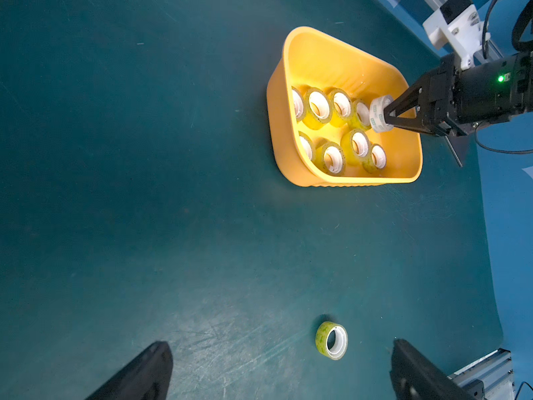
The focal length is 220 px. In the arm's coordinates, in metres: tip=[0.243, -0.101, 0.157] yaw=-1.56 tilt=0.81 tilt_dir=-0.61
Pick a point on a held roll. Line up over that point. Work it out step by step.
Held roll: pixel (380, 111)
Going straight down, the gripper lands at: (203, 290)
Gap right in the image ≈ 0.230 m
Gap up in the image ≈ 0.224 m
Image right, in the arm's axes = (cos(yaw), sin(yaw)) = (cos(-1.56), sin(-1.56)) = (0.011, -1.000)
Image up, in the arm's axes = (-sin(yaw), cos(yaw)) = (1.000, 0.011)
Move = gap right × image right + gap up × image up = 0.230 × (0.011, -1.000) + 0.224 × (1.000, 0.011) = (0.227, -0.228) m
Target = tip + move = (0.243, -0.101) + (0.227, -0.228) = (0.470, -0.329) m
Distance to move = √(0.227² + (-0.228)²) = 0.322 m
Already lined up (within 0.02 m)? 0.322 ≥ 0.02, so no
